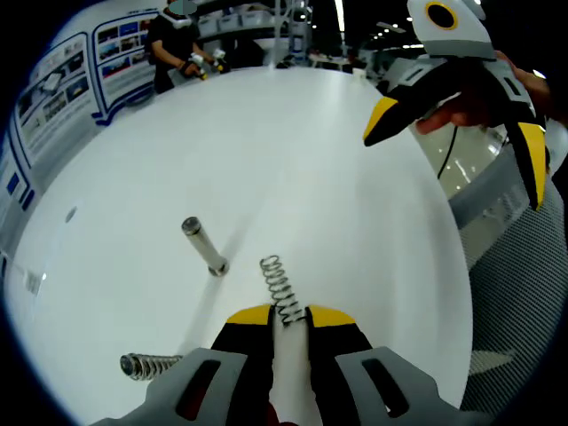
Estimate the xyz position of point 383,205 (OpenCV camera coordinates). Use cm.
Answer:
(10.3, -1.3, 18.2)

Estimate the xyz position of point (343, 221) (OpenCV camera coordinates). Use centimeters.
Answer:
(5.2, 0.4, 16.8)

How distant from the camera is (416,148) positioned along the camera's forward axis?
0.281 m

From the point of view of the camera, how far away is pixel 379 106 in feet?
0.388

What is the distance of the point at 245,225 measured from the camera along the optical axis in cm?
16.3

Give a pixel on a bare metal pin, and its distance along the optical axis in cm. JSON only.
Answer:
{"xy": [204, 247], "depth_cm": 10.4}

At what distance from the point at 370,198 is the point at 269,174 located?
0.115 metres

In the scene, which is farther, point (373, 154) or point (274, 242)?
point (373, 154)

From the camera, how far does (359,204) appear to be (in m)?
0.181

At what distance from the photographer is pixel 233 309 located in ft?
0.383

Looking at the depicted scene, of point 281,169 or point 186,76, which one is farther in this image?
point 186,76

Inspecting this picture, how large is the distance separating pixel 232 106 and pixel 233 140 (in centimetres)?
19.2

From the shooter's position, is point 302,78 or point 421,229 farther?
point 302,78

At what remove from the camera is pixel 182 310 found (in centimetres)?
11.2

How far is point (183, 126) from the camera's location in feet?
1.044

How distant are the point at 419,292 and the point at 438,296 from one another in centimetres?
2.5

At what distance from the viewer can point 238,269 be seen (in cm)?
13.7

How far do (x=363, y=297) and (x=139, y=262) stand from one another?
0.195 metres

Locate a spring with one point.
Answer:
(147, 364)
